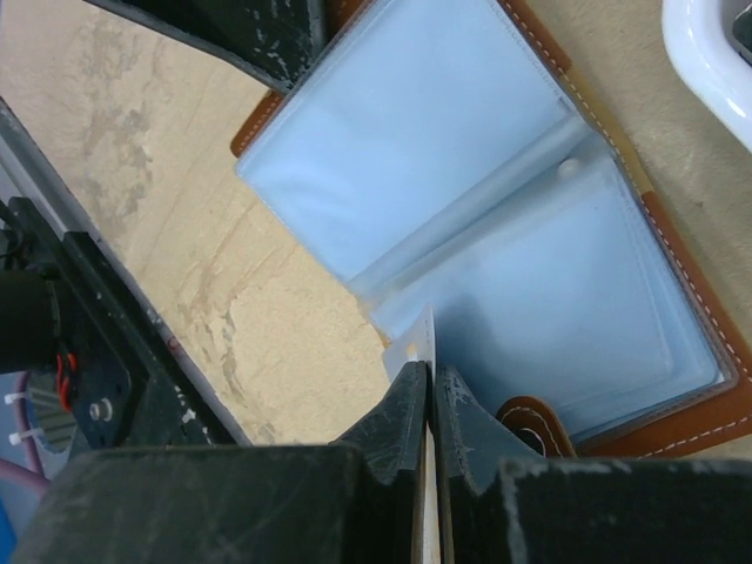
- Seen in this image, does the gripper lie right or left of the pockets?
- left
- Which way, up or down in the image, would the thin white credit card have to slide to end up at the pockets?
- up
